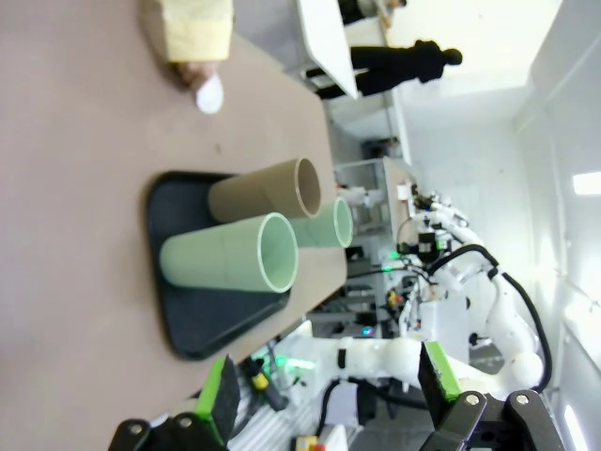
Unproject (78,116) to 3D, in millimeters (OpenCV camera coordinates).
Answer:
(-251, -130, 316)

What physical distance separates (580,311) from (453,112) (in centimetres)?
303.9

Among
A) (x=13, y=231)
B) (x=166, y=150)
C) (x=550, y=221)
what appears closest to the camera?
(x=13, y=231)

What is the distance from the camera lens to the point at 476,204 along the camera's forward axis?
15.738ft

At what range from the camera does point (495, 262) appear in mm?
892

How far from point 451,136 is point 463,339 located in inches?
144.60

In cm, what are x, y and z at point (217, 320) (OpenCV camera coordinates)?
(-12.6, 13.7, 50.2)

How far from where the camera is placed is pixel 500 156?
4.555 meters

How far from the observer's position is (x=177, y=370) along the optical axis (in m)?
0.419

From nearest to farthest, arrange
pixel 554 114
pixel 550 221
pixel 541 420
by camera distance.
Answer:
pixel 541 420, pixel 554 114, pixel 550 221

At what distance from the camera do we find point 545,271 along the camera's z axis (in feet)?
12.903

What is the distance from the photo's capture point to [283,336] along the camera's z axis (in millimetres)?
952

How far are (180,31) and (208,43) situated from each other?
0.151 ft

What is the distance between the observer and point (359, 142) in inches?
195.57

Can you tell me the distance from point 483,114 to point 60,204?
5.161 m

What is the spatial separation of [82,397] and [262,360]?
0.537 m

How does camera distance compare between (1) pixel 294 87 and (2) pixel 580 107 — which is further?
(2) pixel 580 107

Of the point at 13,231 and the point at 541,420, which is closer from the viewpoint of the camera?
the point at 541,420

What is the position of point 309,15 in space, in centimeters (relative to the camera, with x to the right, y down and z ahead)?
(3.6, -81.2, 111.4)

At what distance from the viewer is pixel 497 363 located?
427.5 cm

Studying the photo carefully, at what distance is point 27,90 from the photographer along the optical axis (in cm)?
25.1

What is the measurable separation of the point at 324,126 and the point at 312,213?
25.21 inches
